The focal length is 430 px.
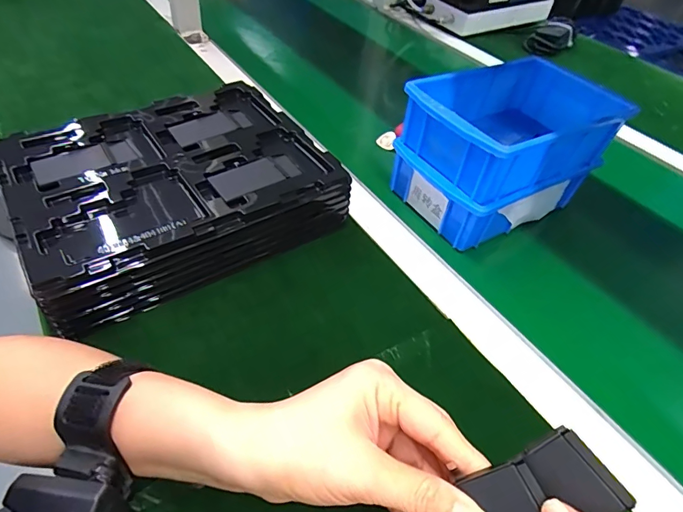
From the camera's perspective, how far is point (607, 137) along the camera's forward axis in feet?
1.449

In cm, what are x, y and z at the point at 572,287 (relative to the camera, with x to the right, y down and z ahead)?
(24.8, 3.4, 47.6)

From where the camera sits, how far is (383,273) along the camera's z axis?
409mm

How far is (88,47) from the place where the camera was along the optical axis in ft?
2.433

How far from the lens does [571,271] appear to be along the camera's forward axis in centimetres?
47.5

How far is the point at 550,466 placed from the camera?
0.612 feet

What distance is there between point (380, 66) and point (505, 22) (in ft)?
0.882

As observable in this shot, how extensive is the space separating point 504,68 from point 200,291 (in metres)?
0.397

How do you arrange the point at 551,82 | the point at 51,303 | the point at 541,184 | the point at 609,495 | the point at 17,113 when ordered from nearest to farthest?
the point at 609,495, the point at 51,303, the point at 541,184, the point at 551,82, the point at 17,113

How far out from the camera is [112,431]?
0.217m

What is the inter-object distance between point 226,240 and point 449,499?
0.816ft

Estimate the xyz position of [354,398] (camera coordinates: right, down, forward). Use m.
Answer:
(0.006, 0.069, 0.210)

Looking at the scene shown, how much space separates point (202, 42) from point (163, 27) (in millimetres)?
65

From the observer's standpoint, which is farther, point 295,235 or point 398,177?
point 398,177

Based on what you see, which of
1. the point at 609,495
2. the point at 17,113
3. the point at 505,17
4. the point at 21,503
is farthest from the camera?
the point at 505,17

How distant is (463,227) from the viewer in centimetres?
42.3

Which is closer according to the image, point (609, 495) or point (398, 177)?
point (609, 495)

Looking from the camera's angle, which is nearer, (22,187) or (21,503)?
(21,503)

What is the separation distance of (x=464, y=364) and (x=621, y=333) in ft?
0.737

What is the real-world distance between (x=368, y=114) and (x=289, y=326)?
24.88 inches

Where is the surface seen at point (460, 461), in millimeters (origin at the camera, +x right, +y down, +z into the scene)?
(55, 96, 204)

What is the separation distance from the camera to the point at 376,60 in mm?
988

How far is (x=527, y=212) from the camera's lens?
1.495 ft
